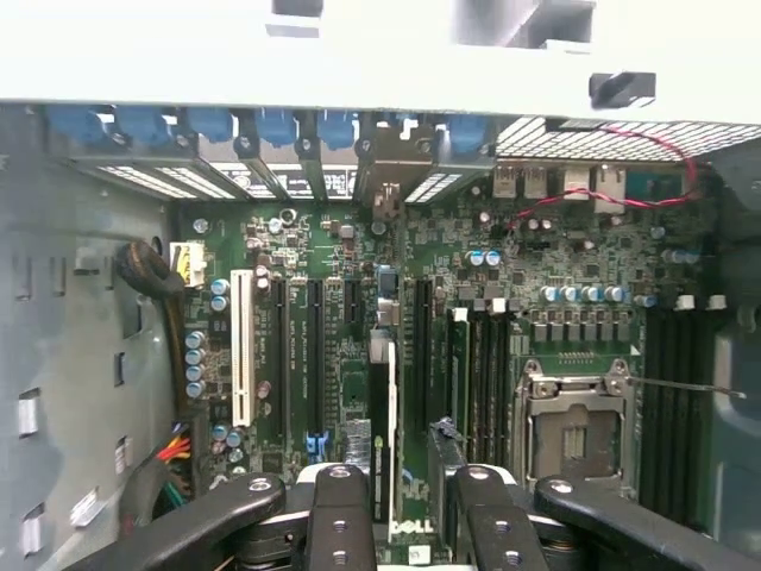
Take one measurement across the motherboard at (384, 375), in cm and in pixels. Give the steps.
Real span ~ 27.3 cm
Opposite edges: (188, 395), (644, 350)
Span in the image = sqrt((644 - 188)**2 + (395 - 350)**2) = 458 px
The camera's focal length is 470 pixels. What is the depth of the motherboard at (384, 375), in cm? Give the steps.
Distance = focal length * real span / span in the image = 470 * 27.3 / 458 = 28.0 cm
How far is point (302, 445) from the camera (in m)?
0.27
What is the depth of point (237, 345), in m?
0.26
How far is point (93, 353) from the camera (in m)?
0.18
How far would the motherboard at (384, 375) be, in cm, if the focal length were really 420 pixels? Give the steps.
Distance = focal length * real span / span in the image = 420 * 27.3 / 458 = 25.0 cm
